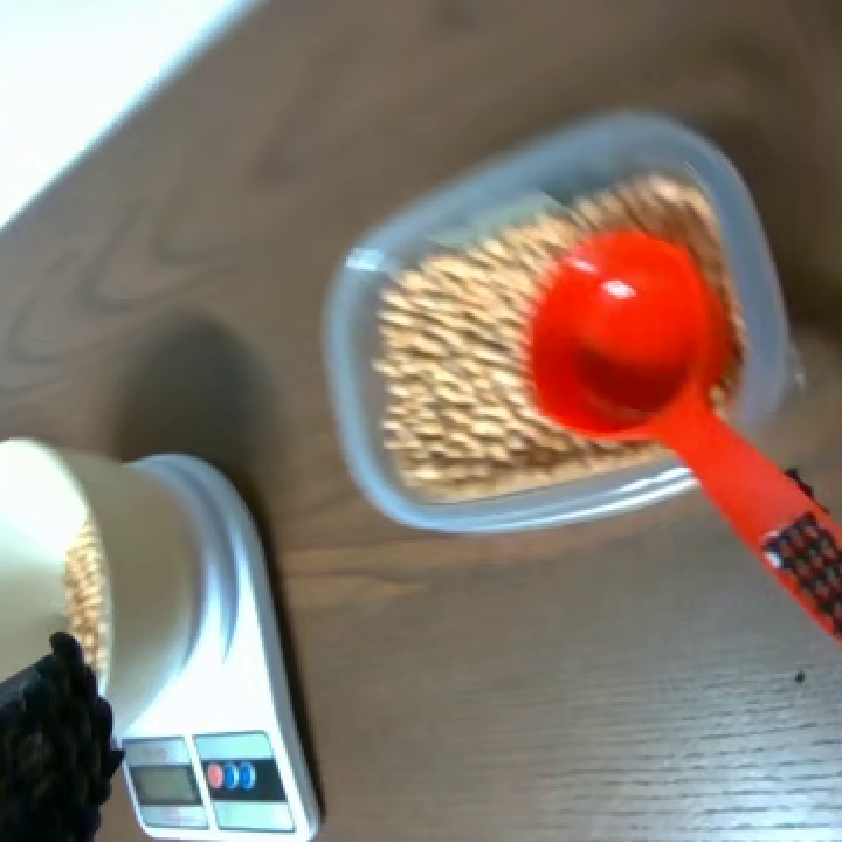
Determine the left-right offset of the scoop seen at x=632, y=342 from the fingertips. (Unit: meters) Right 0.060 meters.
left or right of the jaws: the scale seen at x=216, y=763 Left.
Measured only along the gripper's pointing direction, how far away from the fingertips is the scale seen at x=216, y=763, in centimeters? 23.0 centimeters.
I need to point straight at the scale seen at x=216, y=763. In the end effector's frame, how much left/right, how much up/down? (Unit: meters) Left 0.132 meters, then down 0.279 meters.
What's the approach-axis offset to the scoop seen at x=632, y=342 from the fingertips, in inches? 6.8 inches.
